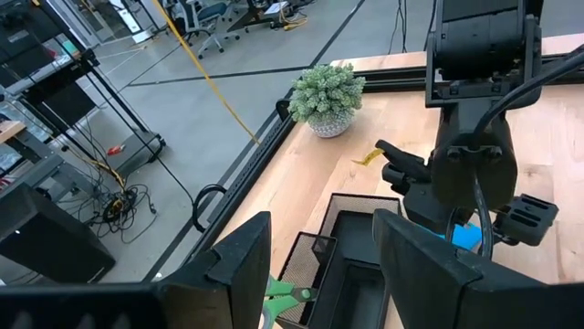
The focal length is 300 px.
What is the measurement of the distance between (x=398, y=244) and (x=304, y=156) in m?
0.553

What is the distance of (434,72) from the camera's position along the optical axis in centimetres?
27.7

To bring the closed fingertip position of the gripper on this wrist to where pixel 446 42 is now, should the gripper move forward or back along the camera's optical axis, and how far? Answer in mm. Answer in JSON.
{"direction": "forward", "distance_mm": 146}

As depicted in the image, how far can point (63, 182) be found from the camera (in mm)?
2379

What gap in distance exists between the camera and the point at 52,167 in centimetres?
216.5

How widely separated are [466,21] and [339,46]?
3.098 meters

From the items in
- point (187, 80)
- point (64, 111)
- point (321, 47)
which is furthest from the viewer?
point (187, 80)

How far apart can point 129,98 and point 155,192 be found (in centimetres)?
272.2

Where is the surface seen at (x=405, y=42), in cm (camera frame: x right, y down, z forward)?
(100.3, -112.7, 265.1)

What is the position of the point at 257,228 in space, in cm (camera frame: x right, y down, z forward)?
(-1.1, 1.8, 8.6)

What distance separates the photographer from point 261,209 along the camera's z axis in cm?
56.7

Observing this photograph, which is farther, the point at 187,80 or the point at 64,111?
the point at 187,80

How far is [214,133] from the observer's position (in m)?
2.693

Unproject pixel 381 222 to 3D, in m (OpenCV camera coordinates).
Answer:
(0.029, 0.018, 0.097)

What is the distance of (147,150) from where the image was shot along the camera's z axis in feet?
8.980

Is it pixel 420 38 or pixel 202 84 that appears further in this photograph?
pixel 202 84

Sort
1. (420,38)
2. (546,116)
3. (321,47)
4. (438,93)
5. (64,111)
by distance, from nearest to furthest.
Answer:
(438,93)
(546,116)
(64,111)
(420,38)
(321,47)

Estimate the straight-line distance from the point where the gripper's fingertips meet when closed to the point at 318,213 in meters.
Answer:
0.408

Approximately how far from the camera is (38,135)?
2.313m

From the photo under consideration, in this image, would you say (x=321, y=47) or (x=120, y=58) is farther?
(x=120, y=58)

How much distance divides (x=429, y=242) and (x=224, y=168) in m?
2.260

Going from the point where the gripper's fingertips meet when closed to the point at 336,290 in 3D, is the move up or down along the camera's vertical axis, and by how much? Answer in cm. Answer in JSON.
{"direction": "down", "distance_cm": 12.9}

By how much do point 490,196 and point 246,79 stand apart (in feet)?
10.994

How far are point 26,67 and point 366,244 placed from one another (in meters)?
2.548

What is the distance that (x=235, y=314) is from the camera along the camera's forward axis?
0.063 meters

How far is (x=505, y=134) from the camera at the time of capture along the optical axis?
0.234 m

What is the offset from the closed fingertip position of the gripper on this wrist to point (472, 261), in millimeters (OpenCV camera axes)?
(30, 2, -44)
